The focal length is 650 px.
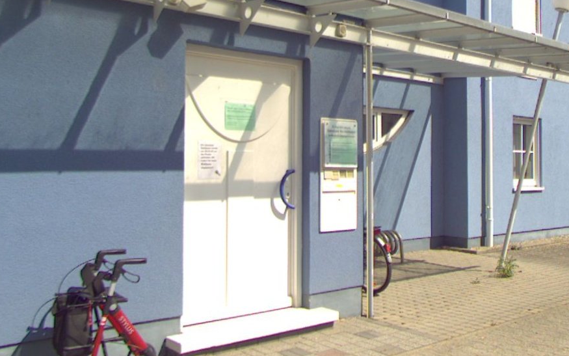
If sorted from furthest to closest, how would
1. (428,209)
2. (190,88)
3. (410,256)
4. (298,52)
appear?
1. (428,209)
2. (410,256)
3. (298,52)
4. (190,88)

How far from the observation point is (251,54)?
5408 mm

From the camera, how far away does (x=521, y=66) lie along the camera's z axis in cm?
758

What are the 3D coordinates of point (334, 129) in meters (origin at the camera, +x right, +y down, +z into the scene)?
(0.45, -0.42, 5.74)

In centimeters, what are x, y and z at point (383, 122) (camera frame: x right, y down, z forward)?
(163, -86, 1036)

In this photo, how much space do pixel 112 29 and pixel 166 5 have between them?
1.57 feet

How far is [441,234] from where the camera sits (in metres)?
10.6

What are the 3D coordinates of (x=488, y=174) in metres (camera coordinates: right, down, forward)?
(3.41, -0.06, 10.53)

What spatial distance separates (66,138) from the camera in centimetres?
435

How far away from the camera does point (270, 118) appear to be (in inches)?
219

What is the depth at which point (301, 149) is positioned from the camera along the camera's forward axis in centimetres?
573

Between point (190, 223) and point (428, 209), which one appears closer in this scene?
point (190, 223)

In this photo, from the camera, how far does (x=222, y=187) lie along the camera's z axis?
5.32 metres

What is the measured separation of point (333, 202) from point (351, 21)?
160 cm

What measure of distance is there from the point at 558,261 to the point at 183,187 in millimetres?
6191

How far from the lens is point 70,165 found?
4379mm

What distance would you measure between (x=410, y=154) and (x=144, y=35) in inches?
247

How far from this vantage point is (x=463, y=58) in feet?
22.6

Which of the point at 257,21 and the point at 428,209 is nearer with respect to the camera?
the point at 257,21

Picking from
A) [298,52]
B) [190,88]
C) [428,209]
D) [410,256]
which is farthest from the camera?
[428,209]

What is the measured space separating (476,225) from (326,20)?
6.04 meters

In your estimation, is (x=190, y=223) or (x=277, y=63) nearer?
(x=190, y=223)

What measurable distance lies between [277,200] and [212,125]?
888mm
